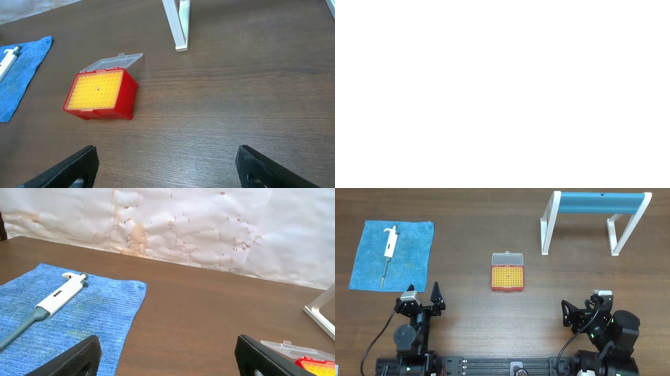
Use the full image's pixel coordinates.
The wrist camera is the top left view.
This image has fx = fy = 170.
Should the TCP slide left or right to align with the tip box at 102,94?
left
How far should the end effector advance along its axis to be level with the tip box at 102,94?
about 200 millimeters
